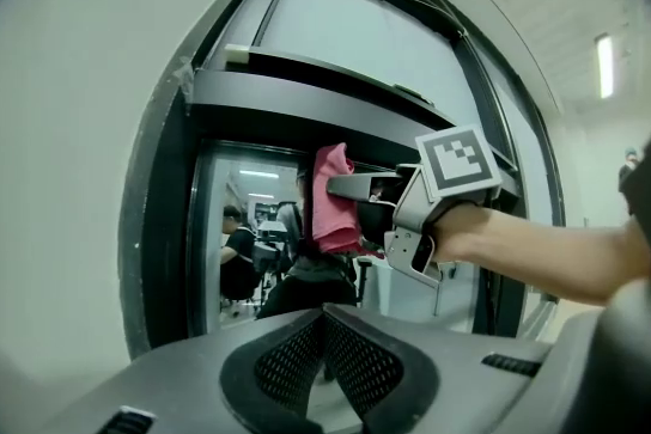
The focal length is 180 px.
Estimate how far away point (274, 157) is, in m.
0.30
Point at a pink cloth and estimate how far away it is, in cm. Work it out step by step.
Location: (335, 214)
Edges: (321, 149), (344, 251)
Size in pixels = sqrt((344 - 321)^2 + (251 - 149)^2) = 105 px
True size: about 15.6 cm
Distance from the camera = focal length * true size / size in pixels = 180 * 15.6 / 105 = 26.7 cm
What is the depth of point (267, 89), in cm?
20.6
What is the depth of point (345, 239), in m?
0.25
